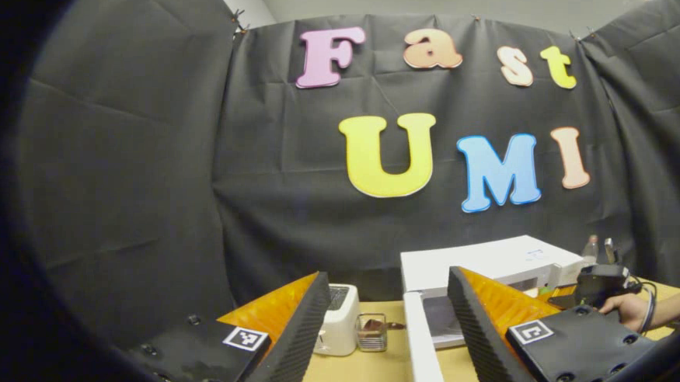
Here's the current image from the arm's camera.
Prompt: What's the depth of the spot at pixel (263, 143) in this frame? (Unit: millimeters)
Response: 903

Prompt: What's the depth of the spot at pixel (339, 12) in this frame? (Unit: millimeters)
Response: 1908

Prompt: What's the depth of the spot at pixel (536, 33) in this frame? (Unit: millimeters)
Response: 761

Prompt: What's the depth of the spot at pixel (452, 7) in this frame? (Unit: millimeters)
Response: 1564

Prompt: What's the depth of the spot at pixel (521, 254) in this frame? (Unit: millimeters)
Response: 510

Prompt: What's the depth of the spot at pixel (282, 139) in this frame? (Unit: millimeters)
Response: 904

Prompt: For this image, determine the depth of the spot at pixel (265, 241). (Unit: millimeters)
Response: 886

